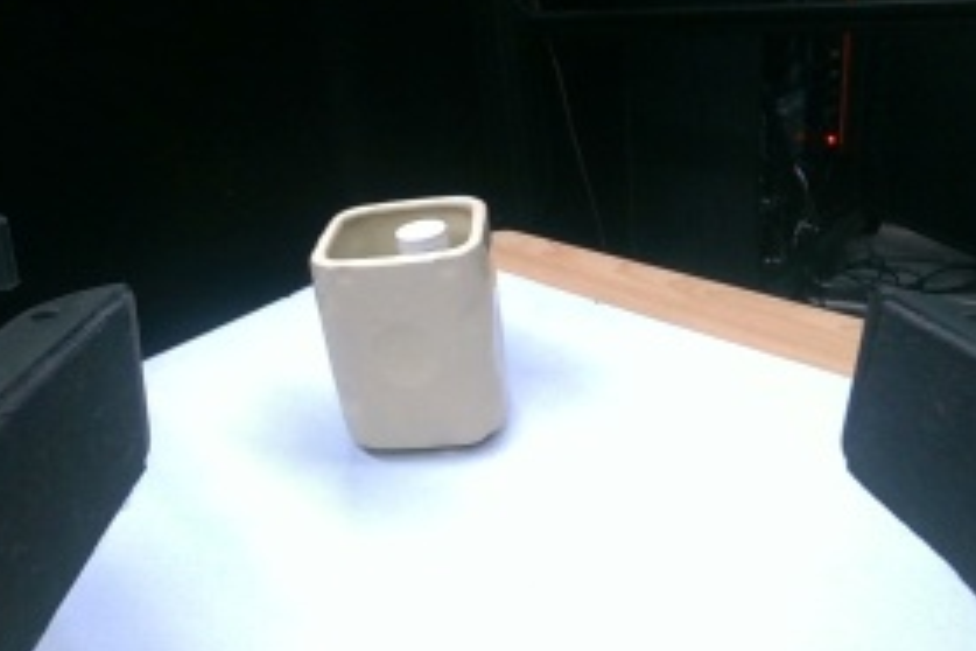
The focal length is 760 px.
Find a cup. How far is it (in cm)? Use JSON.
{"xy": [411, 323], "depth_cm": 35.0}
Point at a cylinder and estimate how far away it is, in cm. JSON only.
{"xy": [421, 232], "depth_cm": 38.6}
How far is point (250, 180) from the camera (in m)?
1.291
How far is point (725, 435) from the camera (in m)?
0.365
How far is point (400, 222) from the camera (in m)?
0.414
